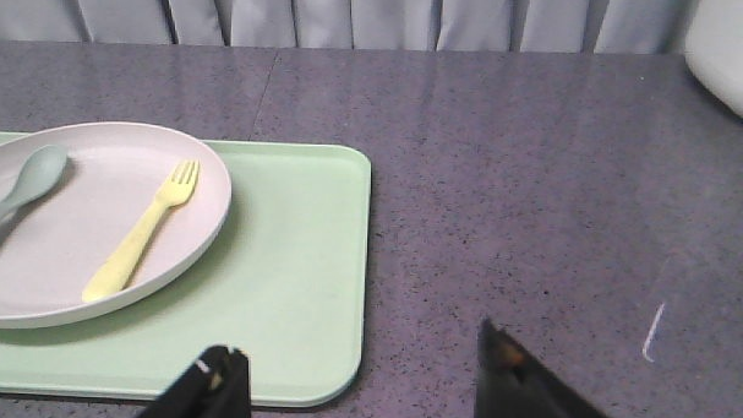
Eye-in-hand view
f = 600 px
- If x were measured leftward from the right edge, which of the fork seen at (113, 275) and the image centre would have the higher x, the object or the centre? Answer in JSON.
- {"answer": "the object"}
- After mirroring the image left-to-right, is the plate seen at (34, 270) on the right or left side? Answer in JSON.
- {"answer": "right"}
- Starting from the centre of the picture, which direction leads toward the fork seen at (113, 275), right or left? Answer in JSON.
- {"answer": "left"}
